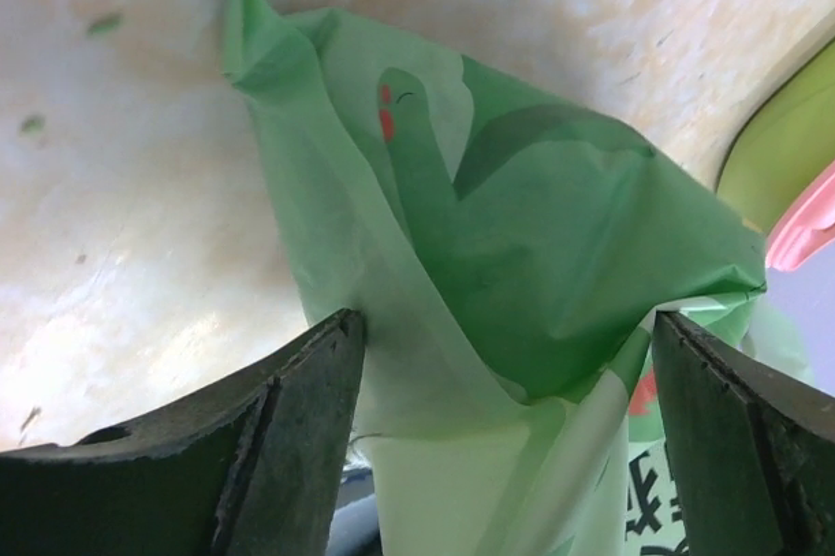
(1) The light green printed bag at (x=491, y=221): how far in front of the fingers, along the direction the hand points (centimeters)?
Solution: 1.6 centimeters
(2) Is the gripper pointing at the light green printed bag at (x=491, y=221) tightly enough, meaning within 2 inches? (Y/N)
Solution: Y
